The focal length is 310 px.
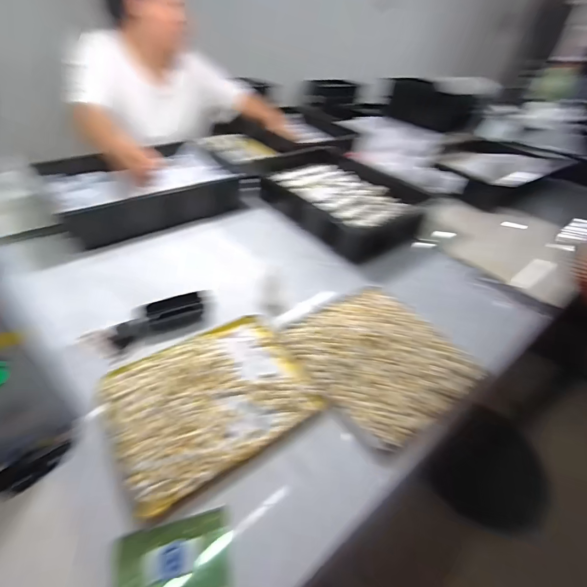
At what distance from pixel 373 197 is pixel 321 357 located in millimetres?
504

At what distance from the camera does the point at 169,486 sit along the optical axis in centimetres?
33.2

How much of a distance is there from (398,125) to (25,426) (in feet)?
4.228

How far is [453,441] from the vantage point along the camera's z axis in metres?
1.211

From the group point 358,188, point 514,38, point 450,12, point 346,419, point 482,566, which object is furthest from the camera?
point 450,12

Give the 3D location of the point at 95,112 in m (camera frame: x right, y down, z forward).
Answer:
(-0.469, -0.428, 0.746)

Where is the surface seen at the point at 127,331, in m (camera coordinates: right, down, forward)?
(-0.255, 0.059, 0.484)

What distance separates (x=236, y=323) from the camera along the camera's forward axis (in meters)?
0.520

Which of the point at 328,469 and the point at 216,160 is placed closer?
the point at 328,469

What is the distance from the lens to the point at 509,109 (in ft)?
4.521

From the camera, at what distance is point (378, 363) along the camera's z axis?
1.551 feet

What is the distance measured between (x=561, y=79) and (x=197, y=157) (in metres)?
2.389

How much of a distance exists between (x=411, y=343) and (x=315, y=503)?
0.882ft

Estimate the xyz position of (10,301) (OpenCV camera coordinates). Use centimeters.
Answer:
(-41.5, 1.1, 46.1)

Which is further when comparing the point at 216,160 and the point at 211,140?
the point at 211,140

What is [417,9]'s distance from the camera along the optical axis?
1.675m

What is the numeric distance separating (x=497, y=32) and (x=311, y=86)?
46.04 inches

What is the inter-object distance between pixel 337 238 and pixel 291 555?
52.7 centimetres

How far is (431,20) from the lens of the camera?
5.421 ft

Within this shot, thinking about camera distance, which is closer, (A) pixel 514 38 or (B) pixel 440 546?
(B) pixel 440 546

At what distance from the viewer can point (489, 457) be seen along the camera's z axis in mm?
1134

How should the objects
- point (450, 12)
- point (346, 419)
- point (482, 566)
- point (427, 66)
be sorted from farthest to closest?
point (427, 66) > point (450, 12) > point (482, 566) > point (346, 419)

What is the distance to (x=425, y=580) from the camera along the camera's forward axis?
3.334ft
